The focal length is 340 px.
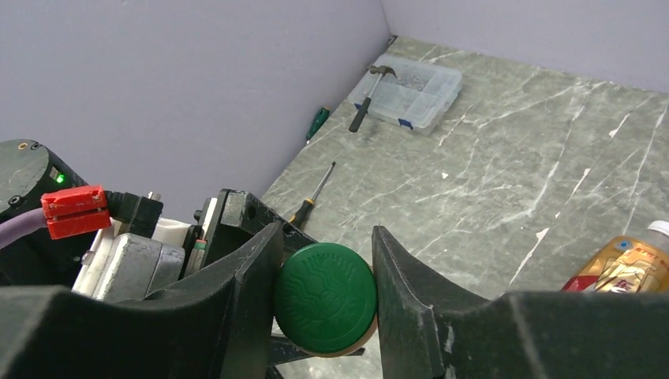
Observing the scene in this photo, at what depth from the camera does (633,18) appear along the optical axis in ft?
1.520

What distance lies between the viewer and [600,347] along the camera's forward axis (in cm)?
3.0

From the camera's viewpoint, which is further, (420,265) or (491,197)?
(491,197)

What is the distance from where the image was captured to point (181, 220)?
0.695 m

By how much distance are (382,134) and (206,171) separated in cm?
36.4

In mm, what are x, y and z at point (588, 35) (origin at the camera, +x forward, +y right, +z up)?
(522, 383, 235)

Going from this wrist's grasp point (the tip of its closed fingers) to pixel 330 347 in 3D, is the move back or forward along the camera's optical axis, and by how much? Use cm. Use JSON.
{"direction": "back", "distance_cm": 3.5}

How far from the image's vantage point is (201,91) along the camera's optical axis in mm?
612

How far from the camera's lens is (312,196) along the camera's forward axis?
707mm

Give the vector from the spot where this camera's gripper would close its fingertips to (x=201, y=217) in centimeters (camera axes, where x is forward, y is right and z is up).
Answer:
(4.5, -7.4, 0.2)

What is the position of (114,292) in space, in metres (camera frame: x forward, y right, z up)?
(0.116, -0.078, -0.036)

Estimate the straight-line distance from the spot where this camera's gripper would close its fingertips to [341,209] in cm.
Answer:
51.3

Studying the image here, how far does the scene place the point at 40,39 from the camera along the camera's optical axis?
44.4cm

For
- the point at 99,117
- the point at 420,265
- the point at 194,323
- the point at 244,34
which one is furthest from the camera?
the point at 244,34

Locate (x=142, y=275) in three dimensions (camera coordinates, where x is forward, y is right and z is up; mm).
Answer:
(123, -72, -32)

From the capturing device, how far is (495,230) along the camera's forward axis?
0.518 m

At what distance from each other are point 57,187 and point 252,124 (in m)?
0.555

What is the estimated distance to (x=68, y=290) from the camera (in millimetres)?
39

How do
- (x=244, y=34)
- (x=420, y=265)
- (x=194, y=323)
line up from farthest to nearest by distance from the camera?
(x=244, y=34) → (x=420, y=265) → (x=194, y=323)

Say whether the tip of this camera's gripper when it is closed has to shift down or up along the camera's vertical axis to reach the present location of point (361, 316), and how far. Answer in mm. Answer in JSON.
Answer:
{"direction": "down", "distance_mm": 25}

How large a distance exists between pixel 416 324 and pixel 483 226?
1.681 feet

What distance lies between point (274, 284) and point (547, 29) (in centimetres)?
64.0

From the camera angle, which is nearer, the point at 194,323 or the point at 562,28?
the point at 194,323

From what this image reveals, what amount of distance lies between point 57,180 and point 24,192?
0.056 feet

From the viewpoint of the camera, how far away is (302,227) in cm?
68.2

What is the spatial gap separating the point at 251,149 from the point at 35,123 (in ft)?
1.149

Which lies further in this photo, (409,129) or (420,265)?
(409,129)
